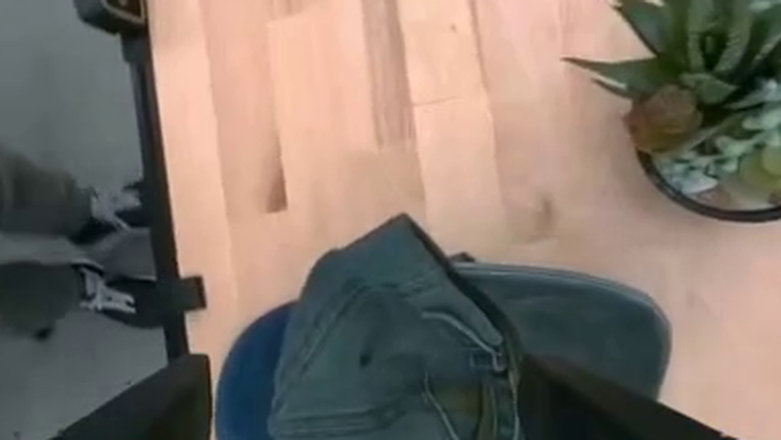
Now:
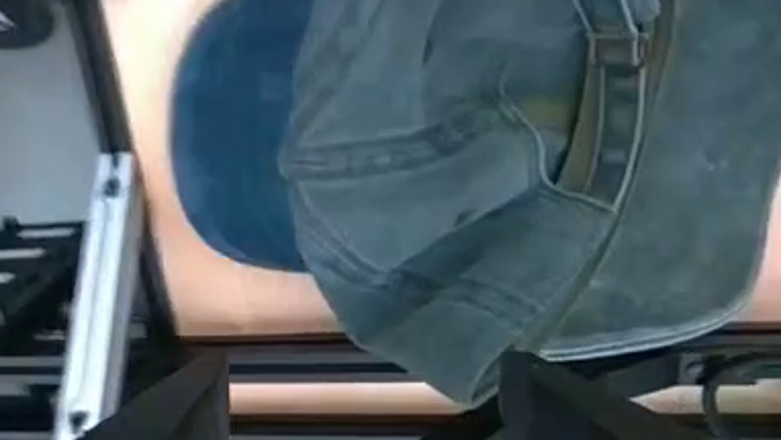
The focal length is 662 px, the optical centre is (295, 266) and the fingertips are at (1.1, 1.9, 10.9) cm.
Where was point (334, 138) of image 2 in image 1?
[301, 413]
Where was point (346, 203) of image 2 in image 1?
out of view
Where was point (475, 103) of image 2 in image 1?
[407, 392]
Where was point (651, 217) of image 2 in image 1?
out of view
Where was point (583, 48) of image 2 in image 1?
[467, 360]
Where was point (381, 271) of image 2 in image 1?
out of view
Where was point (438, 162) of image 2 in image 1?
[375, 432]
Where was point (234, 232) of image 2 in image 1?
out of view
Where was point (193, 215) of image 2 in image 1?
out of view
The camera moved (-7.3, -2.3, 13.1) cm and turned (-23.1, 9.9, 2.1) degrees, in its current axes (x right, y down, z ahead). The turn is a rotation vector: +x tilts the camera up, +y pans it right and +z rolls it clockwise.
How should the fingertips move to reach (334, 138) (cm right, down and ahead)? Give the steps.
In image 1: (301, 413)
Lens distortion: small
Corrected for the turn = (301, 413) rotated by (23.1, -9.9, -2.1) degrees = (185, 144)
Shift in x = 185 - 334 = -149 px
Pixels from centre = 185 - 295 = -110 px
Depth = (focal length * move right - pixels from centre * move ahead) / shift = (662 * (-7.3) - (-110) * 13.1) / (-149) = (-4832.6 - (-1441)) / (-149) = -3391.6 / (-149) = 22.8 cm
Right of the camera = (x - centre x) * depth / focal length = (334 - 295) * 22.8 / 662 = 1.3 cm
Down from the camera = (y - centre y) * depth / focal length = (138 - 266) * 22.8 / 662 = -4.4 cm
From the fingertips = (right, down, depth) - fingertips = (1.3, -4.4, 22.8) - (1.1, 1.9, 10.9) = (0.2, -6.3, 11.9) cm
Between the fingers? no
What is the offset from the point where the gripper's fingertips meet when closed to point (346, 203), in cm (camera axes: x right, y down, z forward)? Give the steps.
In image 1: out of view, so can't triangulate
Depth ≈ 24.5 cm
Right of the camera = (x - centre x) * depth / focal length = (346 - 295) * 24.5 / 662 = 1.9 cm
Down from the camera = (y - centre y) * depth / focal length = (203 - 266) * 24.5 / 662 = -2.3 cm
From the fingertips = (right, down, depth) - fingertips = (1.9, -2.3, 24.5) - (1.1, 1.9, 10.9) = (0.8, -4.2, 13.6) cm
Between the fingers? no
